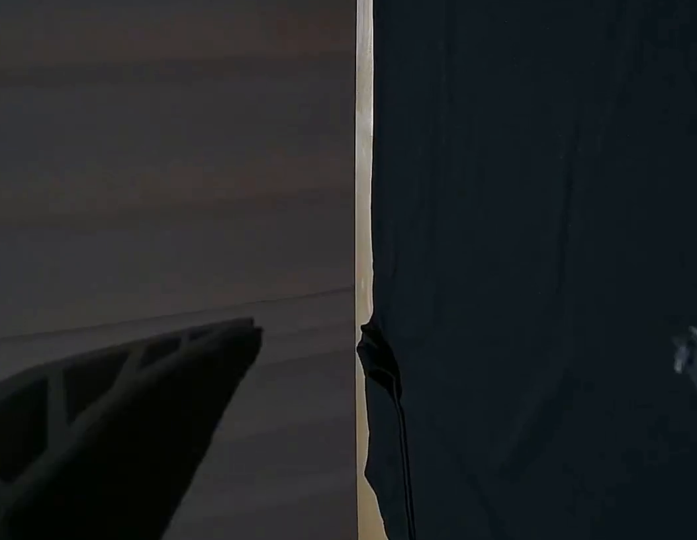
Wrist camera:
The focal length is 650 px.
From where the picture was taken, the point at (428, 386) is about 0.468 m away.
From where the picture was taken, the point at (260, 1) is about 0.983 m away.
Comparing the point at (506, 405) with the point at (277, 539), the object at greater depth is the point at (277, 539).
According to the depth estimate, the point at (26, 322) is 1.184 m from the camera.
